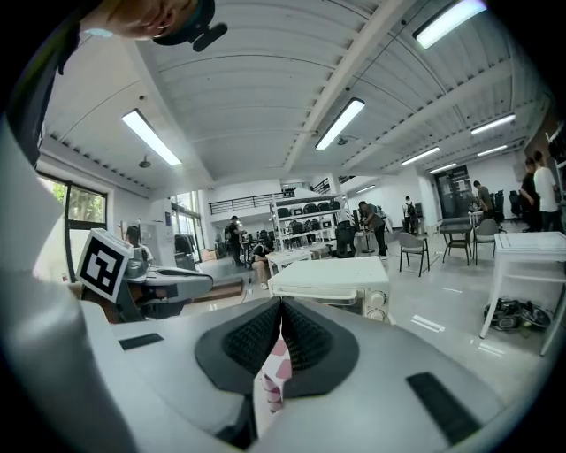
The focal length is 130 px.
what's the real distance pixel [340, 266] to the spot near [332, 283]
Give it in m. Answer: around 0.15 m
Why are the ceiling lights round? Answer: They aren't round; they're long and rectangular.
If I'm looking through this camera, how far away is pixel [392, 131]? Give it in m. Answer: around 2.03 m
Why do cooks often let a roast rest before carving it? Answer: So it keeps more of its juices.
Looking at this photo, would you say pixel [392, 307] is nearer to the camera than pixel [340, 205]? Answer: yes
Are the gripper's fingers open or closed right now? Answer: The gripper looks closed, or nearly so, with its two black fingers meeting at the tips.
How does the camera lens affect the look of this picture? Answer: It is a wide fisheye view, with curved lines and dark corners.
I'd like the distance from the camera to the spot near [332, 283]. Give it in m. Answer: around 0.38 m
